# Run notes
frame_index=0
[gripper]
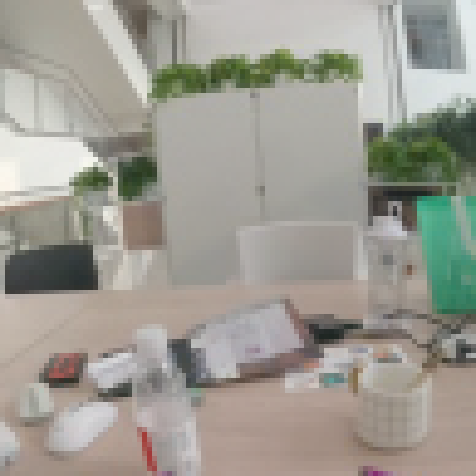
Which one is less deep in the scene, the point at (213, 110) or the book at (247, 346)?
book at (247, 346)
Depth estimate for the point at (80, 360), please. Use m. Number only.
0.76
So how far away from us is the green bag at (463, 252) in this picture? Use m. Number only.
0.81
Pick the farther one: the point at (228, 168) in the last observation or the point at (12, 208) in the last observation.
point at (12, 208) in the last observation
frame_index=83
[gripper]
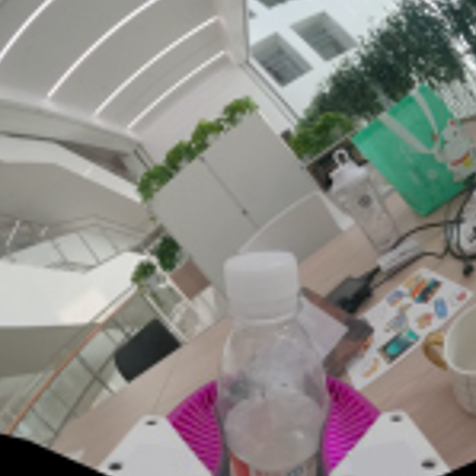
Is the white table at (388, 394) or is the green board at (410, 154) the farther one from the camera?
green board
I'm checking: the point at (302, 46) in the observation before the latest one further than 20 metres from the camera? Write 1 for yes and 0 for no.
0
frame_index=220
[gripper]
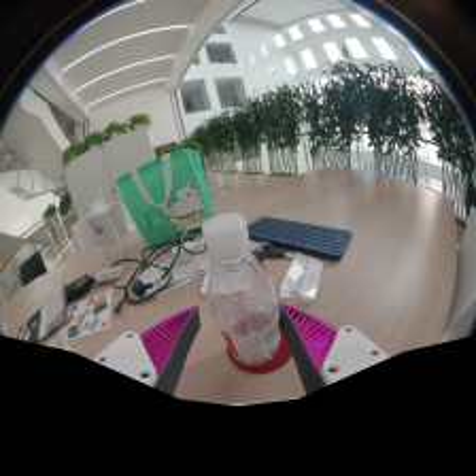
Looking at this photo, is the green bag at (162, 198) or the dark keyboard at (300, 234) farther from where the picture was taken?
green bag
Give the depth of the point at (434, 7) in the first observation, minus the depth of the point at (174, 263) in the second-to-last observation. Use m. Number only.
3.25
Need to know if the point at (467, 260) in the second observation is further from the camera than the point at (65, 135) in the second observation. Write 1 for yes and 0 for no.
0
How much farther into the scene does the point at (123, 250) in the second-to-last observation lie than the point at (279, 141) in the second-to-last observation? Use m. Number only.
3.23
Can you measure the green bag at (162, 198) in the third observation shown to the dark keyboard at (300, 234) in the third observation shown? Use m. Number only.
0.38
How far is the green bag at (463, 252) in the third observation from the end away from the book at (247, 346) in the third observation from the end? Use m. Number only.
0.49
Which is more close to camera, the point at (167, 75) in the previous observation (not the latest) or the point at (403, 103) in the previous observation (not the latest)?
point at (403, 103) in the previous observation (not the latest)
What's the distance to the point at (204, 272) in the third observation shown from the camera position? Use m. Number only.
0.38
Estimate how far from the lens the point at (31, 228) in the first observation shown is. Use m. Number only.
4.78
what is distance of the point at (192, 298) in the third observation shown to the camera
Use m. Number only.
0.32
